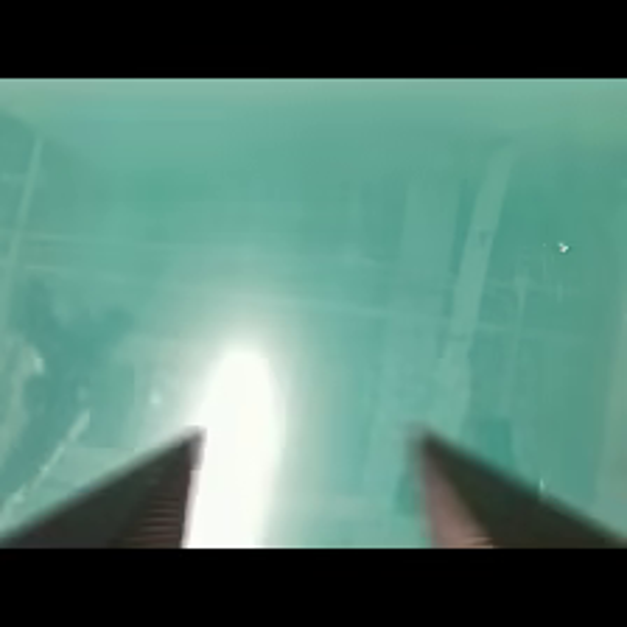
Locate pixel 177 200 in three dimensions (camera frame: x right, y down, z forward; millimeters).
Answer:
(-64, -100, 433)

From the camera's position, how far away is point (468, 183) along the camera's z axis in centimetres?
38.0

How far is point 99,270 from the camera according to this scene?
1.446 feet

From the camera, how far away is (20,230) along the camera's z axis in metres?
0.461

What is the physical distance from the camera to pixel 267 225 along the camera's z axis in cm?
41.2

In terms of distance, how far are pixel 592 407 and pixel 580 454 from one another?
0.087 feet

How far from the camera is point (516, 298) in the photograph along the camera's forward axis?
0.365 meters

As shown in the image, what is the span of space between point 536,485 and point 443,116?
22.2 centimetres

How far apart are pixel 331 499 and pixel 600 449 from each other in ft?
0.490

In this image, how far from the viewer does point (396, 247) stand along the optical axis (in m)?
0.387

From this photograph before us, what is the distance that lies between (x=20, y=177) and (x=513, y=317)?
0.352m

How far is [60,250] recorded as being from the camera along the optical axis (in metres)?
0.451

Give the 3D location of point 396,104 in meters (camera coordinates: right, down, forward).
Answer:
(0.076, -0.150, 0.395)

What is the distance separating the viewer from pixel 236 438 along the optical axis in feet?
1.318

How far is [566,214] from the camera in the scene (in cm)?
36.2

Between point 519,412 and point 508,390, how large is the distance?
0.014m

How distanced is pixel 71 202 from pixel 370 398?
252mm

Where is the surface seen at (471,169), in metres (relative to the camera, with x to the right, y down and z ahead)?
(0.118, -0.106, 0.380)
